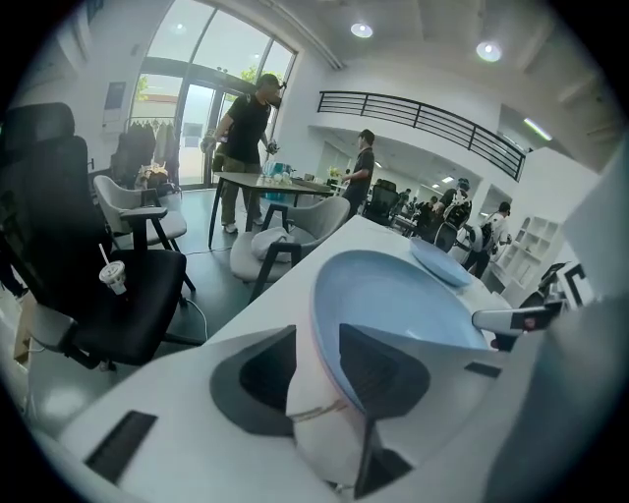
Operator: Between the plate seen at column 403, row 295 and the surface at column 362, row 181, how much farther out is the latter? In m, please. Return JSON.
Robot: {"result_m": 1.45}
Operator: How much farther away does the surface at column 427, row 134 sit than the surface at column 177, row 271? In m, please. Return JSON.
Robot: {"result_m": 2.00}
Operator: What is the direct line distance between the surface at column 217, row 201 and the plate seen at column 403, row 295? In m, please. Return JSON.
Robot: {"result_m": 1.43}
